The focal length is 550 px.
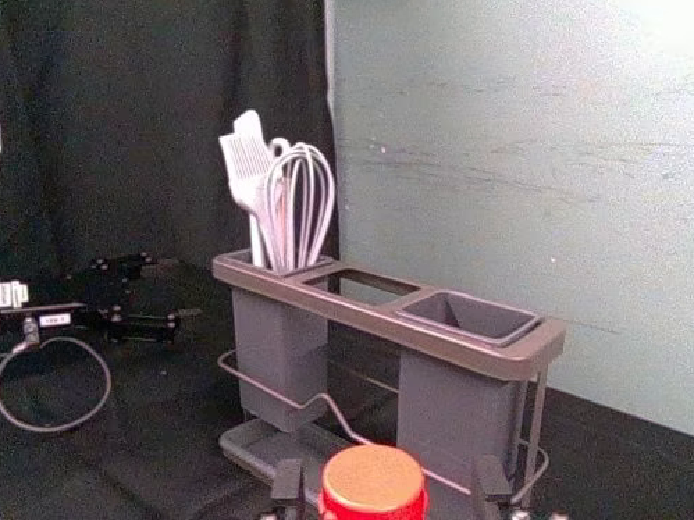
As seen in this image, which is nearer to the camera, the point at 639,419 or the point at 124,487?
the point at 124,487

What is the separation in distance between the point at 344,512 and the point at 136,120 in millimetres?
815

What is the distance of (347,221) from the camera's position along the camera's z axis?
3.511 ft

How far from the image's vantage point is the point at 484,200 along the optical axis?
866 millimetres

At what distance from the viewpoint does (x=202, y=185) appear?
927 mm

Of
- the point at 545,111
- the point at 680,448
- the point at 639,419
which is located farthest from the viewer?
the point at 545,111

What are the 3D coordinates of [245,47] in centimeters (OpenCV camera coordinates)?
(-16.7, -34.9, 91.1)

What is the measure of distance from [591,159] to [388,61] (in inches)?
14.55

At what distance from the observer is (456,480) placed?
0.288 metres

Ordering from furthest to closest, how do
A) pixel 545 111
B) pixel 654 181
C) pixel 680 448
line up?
1. pixel 545 111
2. pixel 654 181
3. pixel 680 448

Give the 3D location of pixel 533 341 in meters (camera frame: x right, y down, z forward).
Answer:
(0.089, 0.039, 0.260)

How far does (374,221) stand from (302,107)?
0.794 feet

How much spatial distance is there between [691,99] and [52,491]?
0.768 meters

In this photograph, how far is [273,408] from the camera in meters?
0.391

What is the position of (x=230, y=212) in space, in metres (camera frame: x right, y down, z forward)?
(-0.204, -0.084, 0.964)

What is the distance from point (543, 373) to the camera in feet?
0.870

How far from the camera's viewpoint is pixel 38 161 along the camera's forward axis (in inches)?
30.78

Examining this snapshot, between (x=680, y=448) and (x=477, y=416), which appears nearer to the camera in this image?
(x=477, y=416)

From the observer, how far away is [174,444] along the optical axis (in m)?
0.441

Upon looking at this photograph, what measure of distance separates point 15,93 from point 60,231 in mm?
201

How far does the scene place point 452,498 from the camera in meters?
0.290

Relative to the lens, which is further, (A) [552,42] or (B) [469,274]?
(B) [469,274]

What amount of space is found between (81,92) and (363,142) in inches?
18.14
